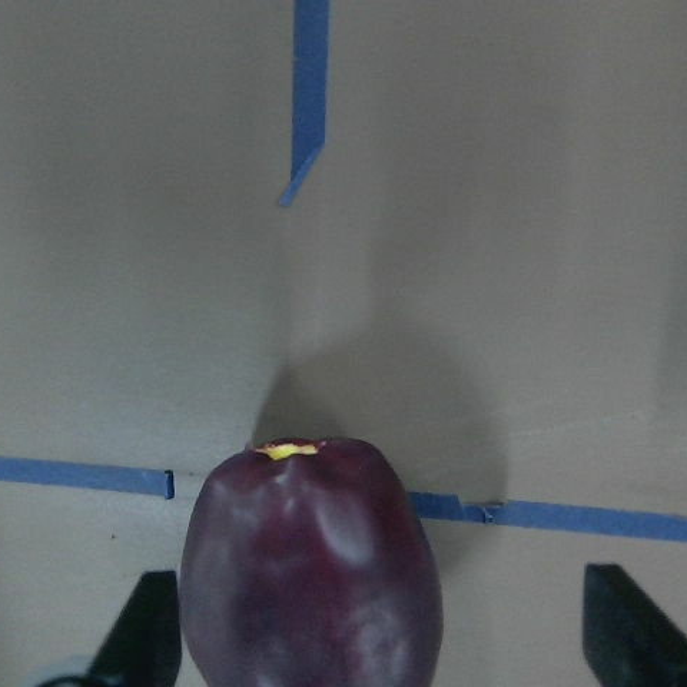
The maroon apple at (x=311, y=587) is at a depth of 7 in.
